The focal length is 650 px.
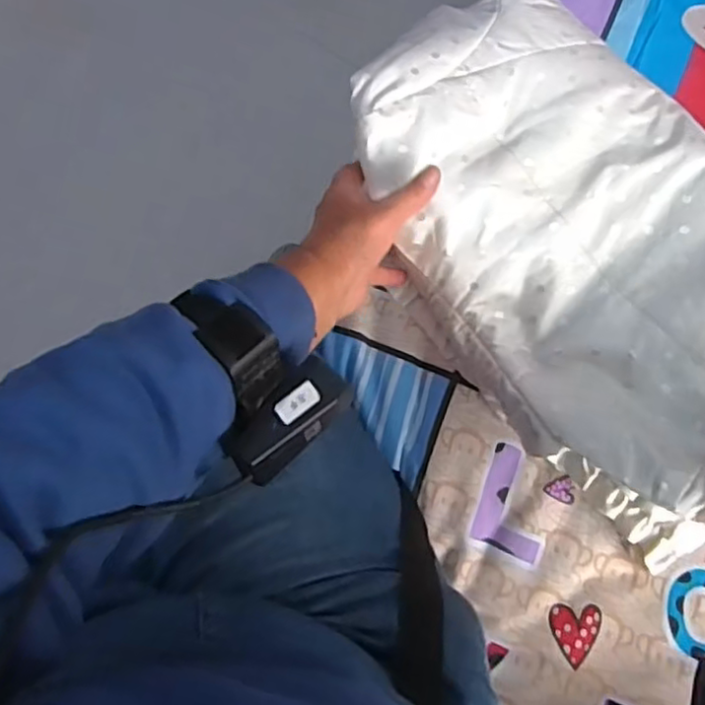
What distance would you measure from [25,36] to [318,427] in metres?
1.765

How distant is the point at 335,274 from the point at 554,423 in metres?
0.200

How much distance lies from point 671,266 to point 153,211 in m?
1.722

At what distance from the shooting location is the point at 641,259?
48.1 centimetres

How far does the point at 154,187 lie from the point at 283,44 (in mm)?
568

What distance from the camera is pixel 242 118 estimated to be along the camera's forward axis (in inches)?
75.36

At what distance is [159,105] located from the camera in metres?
1.853

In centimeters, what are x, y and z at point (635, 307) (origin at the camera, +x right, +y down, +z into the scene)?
(21.7, -3.5, 47.8)

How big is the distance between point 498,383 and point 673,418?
12.9 cm

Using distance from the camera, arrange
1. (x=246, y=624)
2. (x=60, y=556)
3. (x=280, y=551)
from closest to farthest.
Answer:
1. (x=60, y=556)
2. (x=246, y=624)
3. (x=280, y=551)

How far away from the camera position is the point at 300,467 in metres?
0.508

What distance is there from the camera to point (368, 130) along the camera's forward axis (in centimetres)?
46.6

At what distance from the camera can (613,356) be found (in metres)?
0.474

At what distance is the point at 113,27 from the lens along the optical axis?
5.687 ft

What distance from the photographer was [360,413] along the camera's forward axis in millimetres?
571

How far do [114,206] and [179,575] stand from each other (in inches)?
63.37

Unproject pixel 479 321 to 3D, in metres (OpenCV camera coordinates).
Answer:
(0.101, -0.025, 0.505)

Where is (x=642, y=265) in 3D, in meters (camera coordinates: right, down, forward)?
(0.226, -0.067, 0.480)

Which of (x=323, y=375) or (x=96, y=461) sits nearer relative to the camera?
(x=96, y=461)

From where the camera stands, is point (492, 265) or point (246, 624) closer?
point (246, 624)

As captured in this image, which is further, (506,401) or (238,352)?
(506,401)

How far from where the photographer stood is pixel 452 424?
21.75 inches

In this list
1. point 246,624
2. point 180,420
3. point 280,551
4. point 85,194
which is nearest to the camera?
point 180,420
